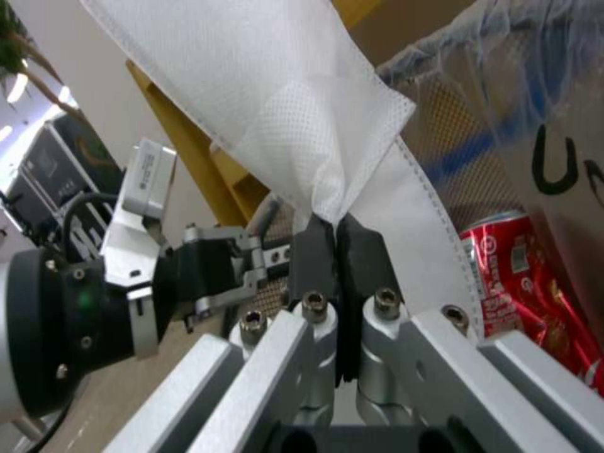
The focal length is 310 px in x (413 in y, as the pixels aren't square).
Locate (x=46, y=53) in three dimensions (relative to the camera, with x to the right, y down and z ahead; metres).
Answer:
(-1.615, -0.824, 1.938)

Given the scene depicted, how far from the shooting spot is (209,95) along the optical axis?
13.6 cm

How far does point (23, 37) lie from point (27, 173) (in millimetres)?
954

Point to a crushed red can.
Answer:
[535,284]

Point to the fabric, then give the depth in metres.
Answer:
(252, 95), 0.135 metres

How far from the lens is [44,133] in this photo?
94.26 inches

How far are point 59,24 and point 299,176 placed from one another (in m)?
2.39

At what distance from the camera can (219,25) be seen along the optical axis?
131mm

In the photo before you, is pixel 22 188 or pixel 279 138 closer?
pixel 279 138

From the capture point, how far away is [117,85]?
6.108 feet

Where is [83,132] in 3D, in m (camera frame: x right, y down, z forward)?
(-1.653, -0.538, 2.321)

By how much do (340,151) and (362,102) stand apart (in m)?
0.02

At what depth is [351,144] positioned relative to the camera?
135 millimetres

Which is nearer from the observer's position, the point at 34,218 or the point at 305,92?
the point at 305,92

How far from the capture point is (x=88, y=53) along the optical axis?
183.8cm

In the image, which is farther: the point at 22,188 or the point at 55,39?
the point at 22,188

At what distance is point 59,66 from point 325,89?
2489 mm

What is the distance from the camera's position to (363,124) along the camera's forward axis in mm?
136

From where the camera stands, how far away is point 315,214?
132 mm
